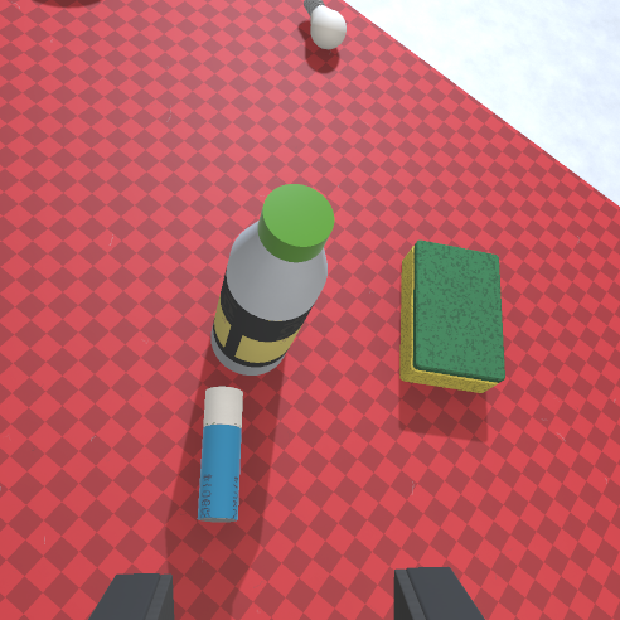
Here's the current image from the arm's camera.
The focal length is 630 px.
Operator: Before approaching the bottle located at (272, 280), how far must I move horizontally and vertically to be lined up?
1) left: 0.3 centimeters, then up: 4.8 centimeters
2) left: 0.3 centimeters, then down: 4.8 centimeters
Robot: 1
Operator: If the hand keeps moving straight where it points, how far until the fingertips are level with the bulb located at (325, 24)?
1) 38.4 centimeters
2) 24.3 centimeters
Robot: 1
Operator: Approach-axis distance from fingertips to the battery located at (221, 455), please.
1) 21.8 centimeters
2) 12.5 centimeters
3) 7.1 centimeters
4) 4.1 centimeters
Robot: 1
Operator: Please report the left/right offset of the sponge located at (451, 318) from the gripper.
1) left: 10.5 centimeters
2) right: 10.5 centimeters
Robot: 2
